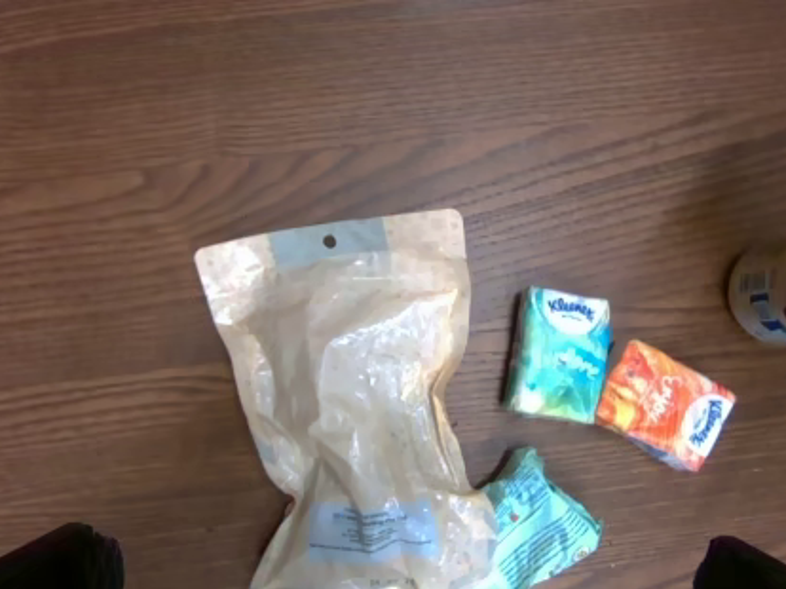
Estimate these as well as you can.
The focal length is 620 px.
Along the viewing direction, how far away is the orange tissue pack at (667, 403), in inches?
14.4 inches
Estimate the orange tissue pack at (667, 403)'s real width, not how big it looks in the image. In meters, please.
0.073 meters
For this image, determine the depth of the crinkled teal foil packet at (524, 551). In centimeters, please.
35.4 centimeters
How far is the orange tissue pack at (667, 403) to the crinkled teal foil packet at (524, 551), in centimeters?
12.2 centimeters
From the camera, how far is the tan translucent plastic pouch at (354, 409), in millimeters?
332 millimeters
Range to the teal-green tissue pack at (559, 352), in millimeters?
360 millimeters
